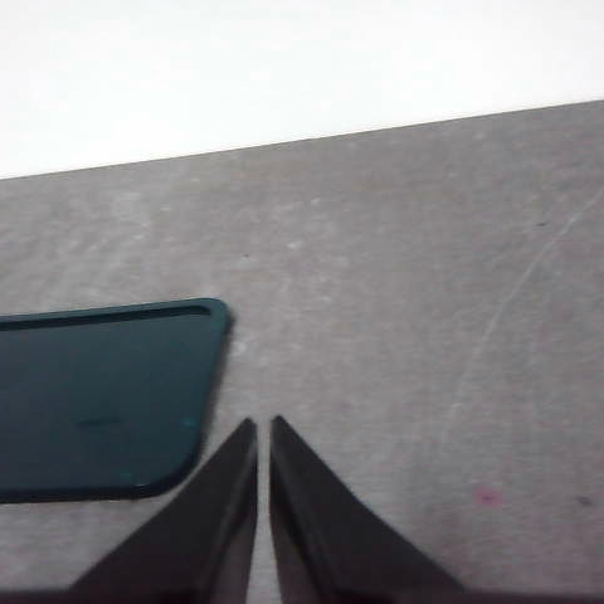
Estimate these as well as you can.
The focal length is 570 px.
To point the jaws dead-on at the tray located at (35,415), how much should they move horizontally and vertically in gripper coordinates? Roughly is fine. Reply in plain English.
Shift 13 cm left and 11 cm down.
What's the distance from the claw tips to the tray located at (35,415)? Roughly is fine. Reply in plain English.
Around 25 cm to the tray located at (35,415).
